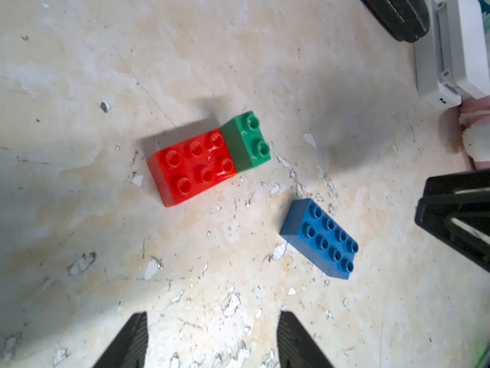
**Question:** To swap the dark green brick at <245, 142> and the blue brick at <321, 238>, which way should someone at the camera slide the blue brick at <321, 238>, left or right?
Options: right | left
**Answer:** left

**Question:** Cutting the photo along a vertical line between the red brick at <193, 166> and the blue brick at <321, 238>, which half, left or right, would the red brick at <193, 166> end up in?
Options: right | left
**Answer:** left

